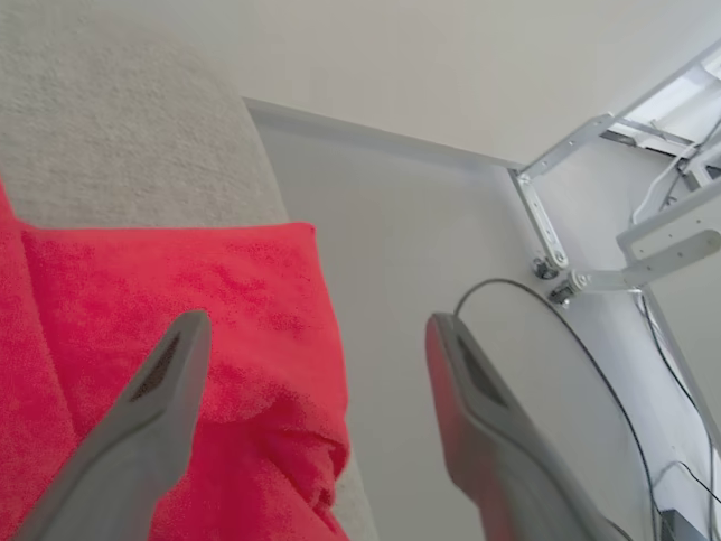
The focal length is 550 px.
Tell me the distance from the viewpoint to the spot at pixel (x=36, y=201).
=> I'd estimate 21 centimetres.
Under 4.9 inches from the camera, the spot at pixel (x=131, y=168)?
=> No.
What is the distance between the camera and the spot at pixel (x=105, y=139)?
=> Maybe 24 centimetres.
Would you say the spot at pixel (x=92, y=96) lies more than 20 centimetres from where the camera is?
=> Yes.
